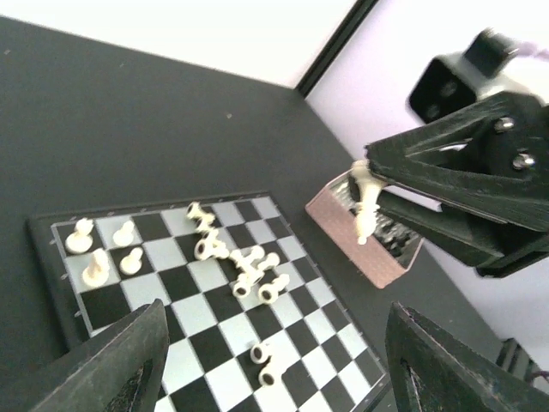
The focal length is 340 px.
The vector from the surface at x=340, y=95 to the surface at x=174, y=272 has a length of sixty-eight centimetres.
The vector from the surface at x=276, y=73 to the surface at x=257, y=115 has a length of twenty-four centimetres.
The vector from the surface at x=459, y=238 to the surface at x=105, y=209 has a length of twenty-eight centimetres.
